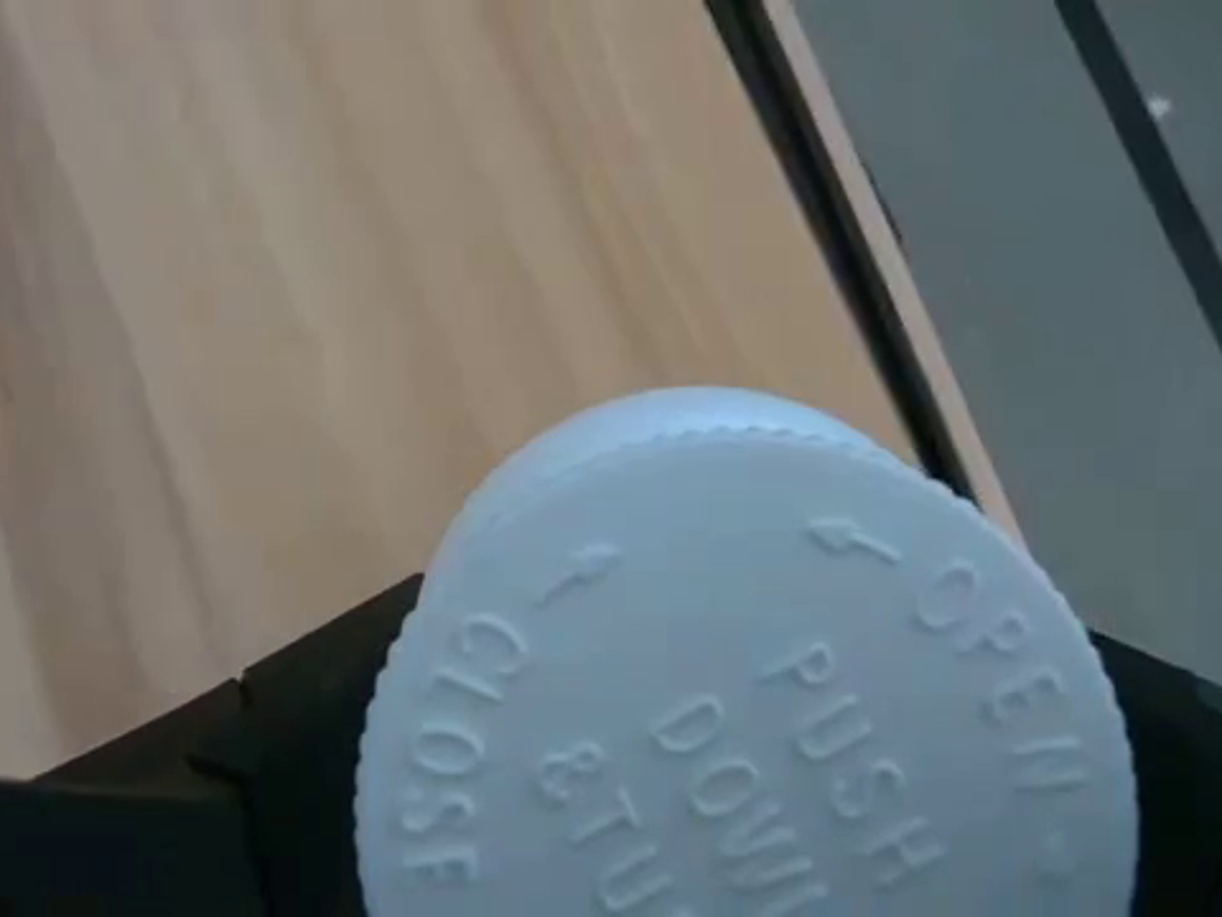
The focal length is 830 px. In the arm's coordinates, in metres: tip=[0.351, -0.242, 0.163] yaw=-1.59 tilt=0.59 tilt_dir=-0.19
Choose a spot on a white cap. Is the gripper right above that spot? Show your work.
White cap: at (742, 704)
Going straight down, the gripper lands at: (701, 603)
Error right in the picture ≈ -0.007 m (measured in the arm's xy plane; from this camera angle, the point appears right of the landing spot)
Error up in the picture ≈ -0.010 m
Picture right, in the arm's axes = (cos(yaw), sin(yaw)) = (cos(-1.59), sin(-1.59)) = (-0.019, -1.000)
Picture up, in the arm's axes = (-sin(yaw), cos(yaw)) = (1.000, -0.019)
Move = error right × picture right + error up × picture up = -0.007 × (-0.019, -1.000) + (-0.010) × (1.000, -0.019) = (-0.010, 0.007) m
Goal = tip + move = (0.351, -0.242) + (-0.010, 0.007) = (0.341, -0.235) m
Length of the move = √((-0.010)² + 0.007²) = 0.012 m
Lined up (within 0.02 m)? 0.012 < 0.02, so yes
